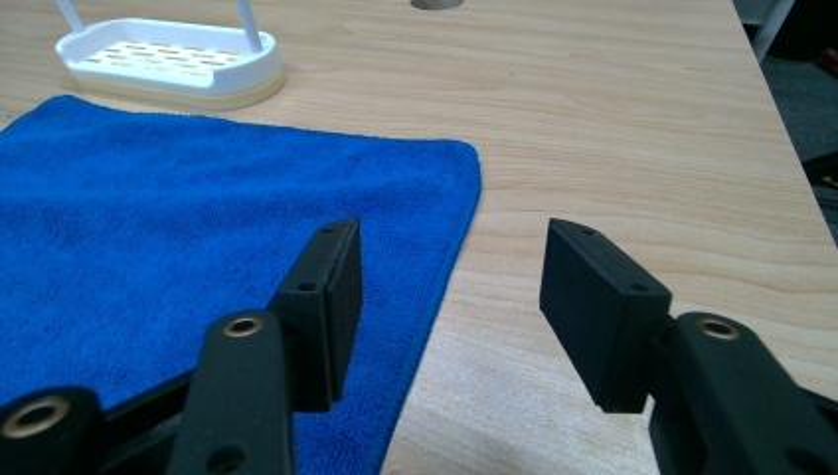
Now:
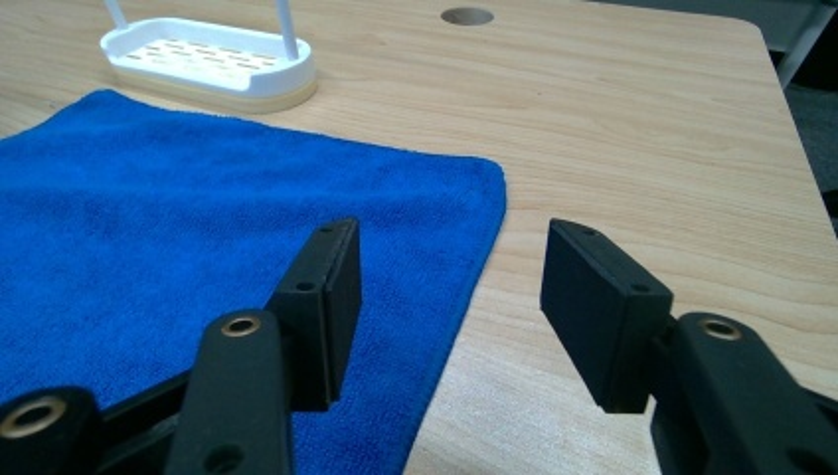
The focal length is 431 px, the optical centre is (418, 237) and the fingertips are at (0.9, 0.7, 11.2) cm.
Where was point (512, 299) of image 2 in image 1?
[491, 280]
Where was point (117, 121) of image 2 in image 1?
[77, 127]
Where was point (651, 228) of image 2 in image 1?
[629, 200]
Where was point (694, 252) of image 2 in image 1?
[674, 221]
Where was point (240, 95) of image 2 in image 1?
[205, 93]
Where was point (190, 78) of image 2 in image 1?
[153, 78]
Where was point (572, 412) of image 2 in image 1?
[555, 390]
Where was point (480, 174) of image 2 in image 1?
[453, 156]
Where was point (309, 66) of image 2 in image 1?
[275, 59]
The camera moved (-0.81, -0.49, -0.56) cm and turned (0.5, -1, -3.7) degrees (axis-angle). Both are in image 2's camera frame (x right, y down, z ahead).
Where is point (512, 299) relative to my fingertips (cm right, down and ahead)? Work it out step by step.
Same point in image 1: (491, 280)
Lens distortion: small, but the parallax is too slight for a reliable depth
Estimated depth ≈ 17.7 cm
Right of the camera = (x − centre x) × depth ÷ focal length = (512 − 418) × 17.7 ÷ 431 = 3.9 cm
Down from the camera = (y − centre y) × depth ÷ focal length = (299 − 237) × 17.7 ÷ 431 = 2.5 cm
Offset = (right, down, depth) − fingertips = (3.9, 2.5, 17.7) − (0.9, 0.7, 11.2) = (3.0, 1.8, 6.5) cm
Would closing now pinch that exact spot? no
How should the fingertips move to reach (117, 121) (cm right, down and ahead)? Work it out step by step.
Same point in image 1: (77, 127)
Lens distortion: small
Without the rotation = (77, 127) rotated by (-0.5, 1, 3.7) degrees = (97, 111)
Disparity in x = 97 − 117 = -20 px
Pixels from centre = 97 − 418 = -321 px
Depth = (focal length × move right − pixels from centre × move ahead) ÷ disparity = (431 × (-0.81) − (-321) × (-0.56)) ÷ (-20) = (-349.11 − 179.76) ÷ (-20) = -528.87 ÷ (-20) = 26.4 cm
Right of the camera ≈ -18.6 cm
Down from the camera ≈ -7.1 cm
Offset = (right, down, depth) − fingertips = (-18.6, -7.1, 26.4) − (0.9, 0.7, 11.2) = (-19.5, -7.8, 15.2) cm
Would closing now pinch that exact spot? no
